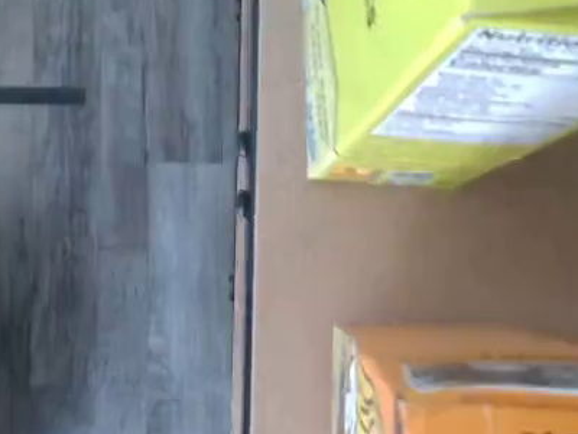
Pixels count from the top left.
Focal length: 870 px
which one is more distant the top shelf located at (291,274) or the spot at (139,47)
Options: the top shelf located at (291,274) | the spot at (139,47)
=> the spot at (139,47)
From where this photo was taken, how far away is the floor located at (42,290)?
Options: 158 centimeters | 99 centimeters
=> 99 centimeters
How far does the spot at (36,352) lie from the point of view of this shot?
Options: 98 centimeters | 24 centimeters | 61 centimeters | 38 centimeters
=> 98 centimeters
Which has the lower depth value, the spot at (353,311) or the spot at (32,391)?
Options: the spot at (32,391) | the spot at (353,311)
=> the spot at (353,311)
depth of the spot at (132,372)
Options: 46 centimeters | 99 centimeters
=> 99 centimeters
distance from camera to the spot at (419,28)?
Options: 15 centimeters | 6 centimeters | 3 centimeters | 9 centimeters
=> 15 centimeters
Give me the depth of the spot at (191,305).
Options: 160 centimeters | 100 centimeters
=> 100 centimeters
